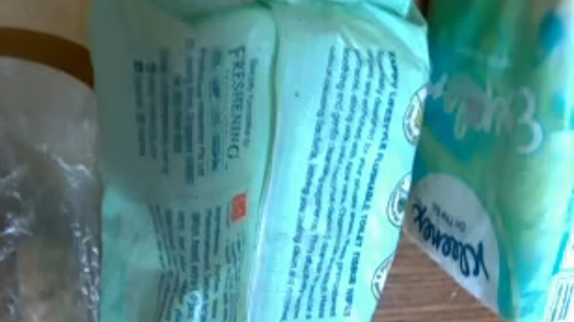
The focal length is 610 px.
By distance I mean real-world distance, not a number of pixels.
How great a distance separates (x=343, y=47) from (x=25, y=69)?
62mm

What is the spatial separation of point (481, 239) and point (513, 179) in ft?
0.050

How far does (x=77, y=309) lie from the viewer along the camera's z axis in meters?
0.127

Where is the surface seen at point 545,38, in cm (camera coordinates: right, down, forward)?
(4.5, -2.2, 11.0)

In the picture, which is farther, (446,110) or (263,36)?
(446,110)

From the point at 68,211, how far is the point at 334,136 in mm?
57

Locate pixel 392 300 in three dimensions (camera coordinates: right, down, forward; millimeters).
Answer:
(30, 41, 177)

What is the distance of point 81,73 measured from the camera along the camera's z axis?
119 millimetres

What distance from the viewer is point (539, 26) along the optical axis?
111 mm

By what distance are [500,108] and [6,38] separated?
0.317 ft

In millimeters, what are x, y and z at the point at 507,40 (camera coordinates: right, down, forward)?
(42, -23, 119)

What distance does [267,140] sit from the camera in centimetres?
11.5

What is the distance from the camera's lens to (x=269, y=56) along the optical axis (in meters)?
0.110

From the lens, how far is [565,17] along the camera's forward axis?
0.351 ft

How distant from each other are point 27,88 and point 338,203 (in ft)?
0.218

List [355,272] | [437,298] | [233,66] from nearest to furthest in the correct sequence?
[233,66] → [355,272] → [437,298]

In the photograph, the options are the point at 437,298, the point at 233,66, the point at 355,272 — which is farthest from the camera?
the point at 437,298

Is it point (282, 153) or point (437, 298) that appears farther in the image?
point (437, 298)

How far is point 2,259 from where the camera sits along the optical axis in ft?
0.397

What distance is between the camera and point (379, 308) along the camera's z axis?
17.7 centimetres

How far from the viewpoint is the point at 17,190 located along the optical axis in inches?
4.71

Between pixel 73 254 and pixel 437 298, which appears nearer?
pixel 73 254
